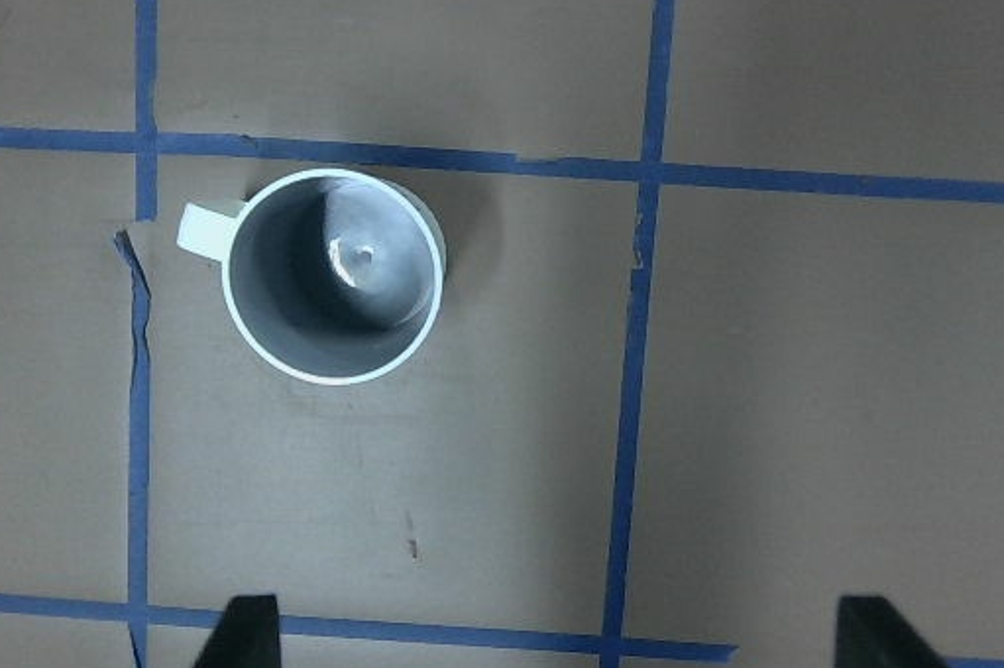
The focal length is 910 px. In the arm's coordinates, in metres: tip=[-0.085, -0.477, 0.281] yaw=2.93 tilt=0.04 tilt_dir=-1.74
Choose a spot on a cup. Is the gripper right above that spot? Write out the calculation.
Cup: pixel (333, 256)
Where the gripper would land: (512, 366)
Gap right in the picture ~ -0.086 m
Gap up in the picture ~ 0.056 m
Picture right, in the arm's axes = (cos(yaw), sin(yaw)) = (cos(2.93), sin(2.93)) = (-0.978, 0.210)
Picture up, in the arm's axes = (-sin(yaw), cos(yaw)) = (-0.210, -0.978)
Move = gap right * picture right + gap up * picture up = -0.086 * (-0.978, 0.210) + 0.056 * (-0.210, -0.978) = (0.072, -0.073) m
New position = tip + move = (-0.085, -0.477) + (0.072, -0.073) = (-0.013, -0.550) m
Distance to move = sqrt(0.072**2 + (-0.073)**2) = 0.103 m
Lined up (within 0.02 m)? 0.103 >= 0.02, so no
